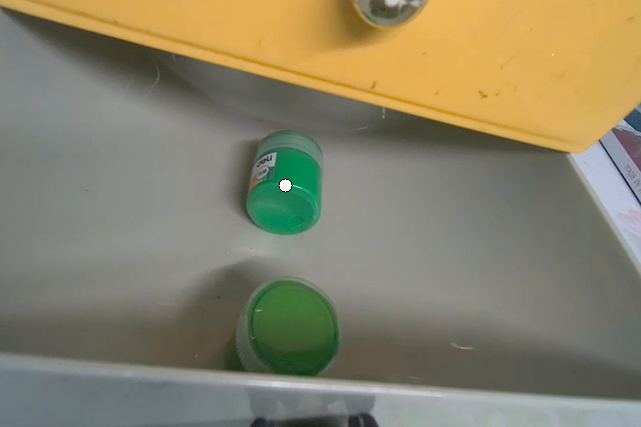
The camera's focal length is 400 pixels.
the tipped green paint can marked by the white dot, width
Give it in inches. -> roughly 1.2 in
